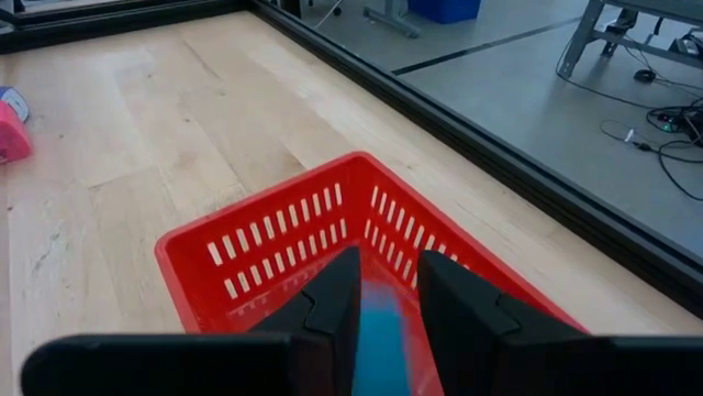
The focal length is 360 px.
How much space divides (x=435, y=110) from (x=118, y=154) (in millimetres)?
265

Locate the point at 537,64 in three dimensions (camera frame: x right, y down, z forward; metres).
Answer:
(1.247, -0.915, 2.386)

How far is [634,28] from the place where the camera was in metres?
2.316

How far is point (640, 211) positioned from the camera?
139.0cm

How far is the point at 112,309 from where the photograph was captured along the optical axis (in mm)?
188

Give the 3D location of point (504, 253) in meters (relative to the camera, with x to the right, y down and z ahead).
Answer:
(0.093, 0.033, 0.218)

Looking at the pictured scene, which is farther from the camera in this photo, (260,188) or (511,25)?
(511,25)

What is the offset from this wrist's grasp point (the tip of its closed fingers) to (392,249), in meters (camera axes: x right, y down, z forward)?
(0.012, 0.009, 0.092)

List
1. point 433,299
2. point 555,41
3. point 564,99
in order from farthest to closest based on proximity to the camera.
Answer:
point 555,41 > point 564,99 > point 433,299

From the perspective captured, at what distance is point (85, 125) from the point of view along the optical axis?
312mm

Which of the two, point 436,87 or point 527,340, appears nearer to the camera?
point 527,340

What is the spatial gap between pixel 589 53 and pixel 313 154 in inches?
118.31

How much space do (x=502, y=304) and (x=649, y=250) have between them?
0.194 meters

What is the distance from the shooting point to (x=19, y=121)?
0.279 metres

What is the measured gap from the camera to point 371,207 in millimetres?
200

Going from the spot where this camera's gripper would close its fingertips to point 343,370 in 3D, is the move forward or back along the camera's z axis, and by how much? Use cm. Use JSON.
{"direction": "back", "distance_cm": 4.0}

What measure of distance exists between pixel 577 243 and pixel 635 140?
6.623 feet

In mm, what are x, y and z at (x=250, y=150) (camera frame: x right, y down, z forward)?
(-84, -41, 291)

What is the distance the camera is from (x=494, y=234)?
0.751 ft

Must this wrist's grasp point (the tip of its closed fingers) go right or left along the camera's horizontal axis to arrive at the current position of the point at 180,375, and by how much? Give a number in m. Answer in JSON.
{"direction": "left", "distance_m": 0.028}

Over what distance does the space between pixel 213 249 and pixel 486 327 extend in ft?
0.482

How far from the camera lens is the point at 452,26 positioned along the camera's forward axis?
9.548ft

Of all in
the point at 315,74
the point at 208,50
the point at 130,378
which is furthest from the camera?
the point at 208,50

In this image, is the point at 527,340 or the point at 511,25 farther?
the point at 511,25

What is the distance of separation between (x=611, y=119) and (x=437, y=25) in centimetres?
159.7

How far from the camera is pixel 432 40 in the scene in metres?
2.693

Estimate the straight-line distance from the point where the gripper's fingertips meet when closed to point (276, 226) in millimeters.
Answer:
86
